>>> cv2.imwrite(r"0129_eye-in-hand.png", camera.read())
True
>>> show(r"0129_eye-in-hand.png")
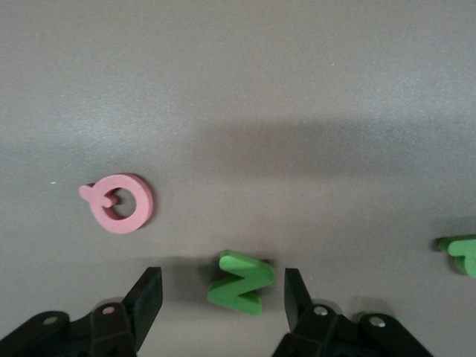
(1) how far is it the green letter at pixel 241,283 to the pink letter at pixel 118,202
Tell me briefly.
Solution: Best guess: 3.2 inches.
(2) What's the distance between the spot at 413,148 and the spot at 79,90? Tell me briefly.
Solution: Around 7.1 inches.
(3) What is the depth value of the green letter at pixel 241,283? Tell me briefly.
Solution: Roughly 6.3 inches from the viewpoint.
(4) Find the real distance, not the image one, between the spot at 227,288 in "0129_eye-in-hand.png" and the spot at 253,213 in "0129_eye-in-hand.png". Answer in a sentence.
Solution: They're about 1.7 inches apart.
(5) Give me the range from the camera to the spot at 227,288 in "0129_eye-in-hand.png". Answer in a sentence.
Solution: I'd estimate 6.3 inches.
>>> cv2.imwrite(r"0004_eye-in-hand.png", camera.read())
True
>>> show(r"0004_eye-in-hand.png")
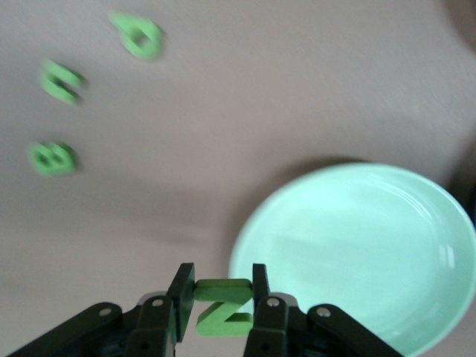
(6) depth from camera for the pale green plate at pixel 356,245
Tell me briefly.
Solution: Looks like 9.9 inches.
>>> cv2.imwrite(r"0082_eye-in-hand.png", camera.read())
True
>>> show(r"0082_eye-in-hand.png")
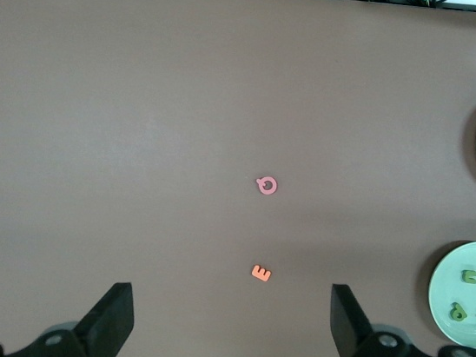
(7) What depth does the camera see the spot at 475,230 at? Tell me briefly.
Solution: Looks like 24.5 inches.
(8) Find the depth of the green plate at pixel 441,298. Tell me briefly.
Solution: Roughly 24.4 inches from the viewpoint.
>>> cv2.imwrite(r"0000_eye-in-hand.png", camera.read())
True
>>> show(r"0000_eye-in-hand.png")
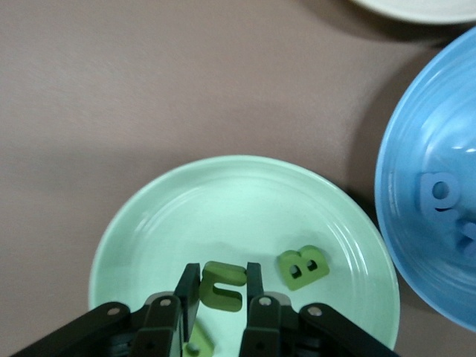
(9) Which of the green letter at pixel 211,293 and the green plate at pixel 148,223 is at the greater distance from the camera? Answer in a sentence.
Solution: The green plate lies farther out.
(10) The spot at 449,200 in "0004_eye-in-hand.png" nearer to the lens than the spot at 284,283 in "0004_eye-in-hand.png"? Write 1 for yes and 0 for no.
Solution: 1
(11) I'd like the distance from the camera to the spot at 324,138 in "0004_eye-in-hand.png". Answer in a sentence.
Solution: The spot at 324,138 in "0004_eye-in-hand.png" sits about 9.0 inches away.
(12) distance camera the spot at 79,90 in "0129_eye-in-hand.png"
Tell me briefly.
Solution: Approximately 6.0 inches.
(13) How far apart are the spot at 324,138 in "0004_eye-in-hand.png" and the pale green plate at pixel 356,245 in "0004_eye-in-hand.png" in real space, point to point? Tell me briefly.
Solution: Looks like 3.9 inches.
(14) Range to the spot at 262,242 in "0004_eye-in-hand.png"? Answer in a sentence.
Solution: It's about 9.7 inches away.
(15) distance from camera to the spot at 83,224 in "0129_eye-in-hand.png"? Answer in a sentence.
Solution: I'd say 6.4 inches.
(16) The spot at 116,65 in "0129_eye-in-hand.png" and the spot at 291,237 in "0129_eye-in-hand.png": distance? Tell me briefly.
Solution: Estimated: 5.2 inches.
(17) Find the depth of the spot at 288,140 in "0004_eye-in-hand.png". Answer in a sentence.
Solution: I'd say 9.1 inches.
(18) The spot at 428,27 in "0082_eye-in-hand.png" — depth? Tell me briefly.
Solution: Maybe 24.5 inches.
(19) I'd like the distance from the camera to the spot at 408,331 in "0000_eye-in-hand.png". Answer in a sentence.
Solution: The depth is 8.0 inches.
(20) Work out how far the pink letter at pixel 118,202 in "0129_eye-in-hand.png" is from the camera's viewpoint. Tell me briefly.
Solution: Depth: 6.3 inches.
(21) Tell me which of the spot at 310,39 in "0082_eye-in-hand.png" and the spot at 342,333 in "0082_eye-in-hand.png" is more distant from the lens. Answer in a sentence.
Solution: That's the spot at 310,39 in "0082_eye-in-hand.png".
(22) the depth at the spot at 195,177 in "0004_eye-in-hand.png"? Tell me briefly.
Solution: 9.6 inches.
